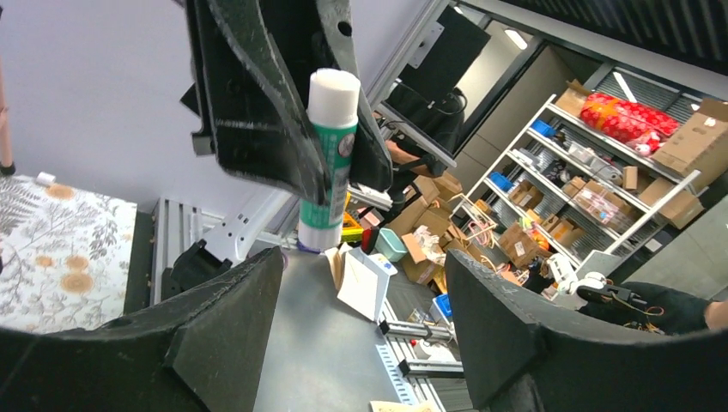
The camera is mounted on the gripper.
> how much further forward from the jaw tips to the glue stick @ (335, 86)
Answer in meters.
Approx. 0.031 m.
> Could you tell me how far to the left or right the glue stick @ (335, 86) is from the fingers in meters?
Left 0.008 m.
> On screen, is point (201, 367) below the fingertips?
Yes.
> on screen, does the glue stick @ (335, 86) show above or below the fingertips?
Above.
